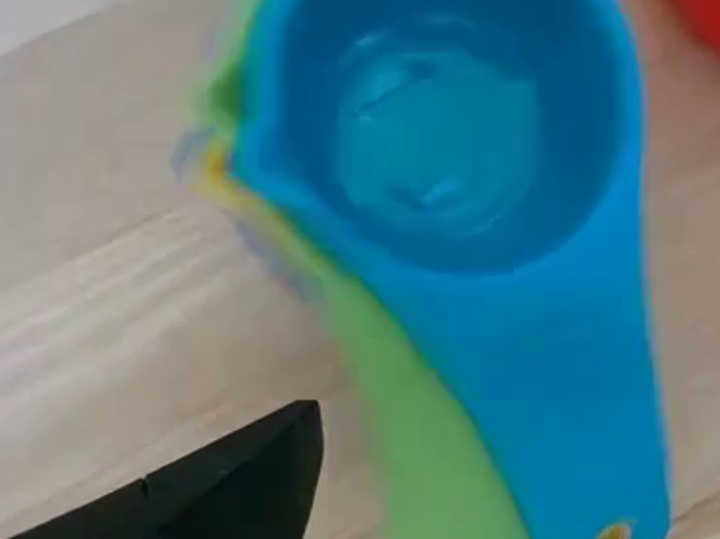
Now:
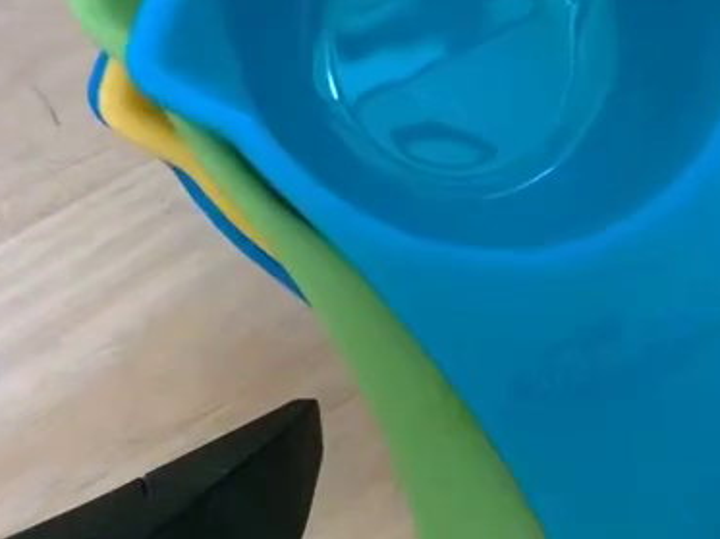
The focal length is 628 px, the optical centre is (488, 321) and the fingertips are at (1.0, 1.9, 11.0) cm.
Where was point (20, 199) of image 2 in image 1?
[91, 227]
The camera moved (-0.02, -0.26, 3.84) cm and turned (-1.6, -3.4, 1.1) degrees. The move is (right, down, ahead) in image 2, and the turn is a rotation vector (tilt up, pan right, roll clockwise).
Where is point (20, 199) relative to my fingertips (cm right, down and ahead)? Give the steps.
In image 1: (91, 227)
Lens distortion: small
Corrected for the turn = (91, 227) rotated by (1.6, 3.4, -1.1) degrees = (138, 220)
Shift in x = 138 - 20 = 118 px
Pixels from centre = 138 - 488 = -350 px
Depth = (focal length × move right - pixels from centre × move ahead) / shift = (628 × (-0.02) - (-350) × 3.84) / 118 = (-12.56 - (-1344)) / 118 = 1331.44 / 118 = 11.3 cm
Right of the camera ≈ -8.6 cm
Down from the camera ≈ -2.2 cm
From the fingertips = (right, down, depth) - fingertips = (-8.6, -2.2, 11.3) - (1.0, 1.9, 11.0) = (-9.6, -4.1, 0.3) cm
Would closing now pinch that exact spot? no
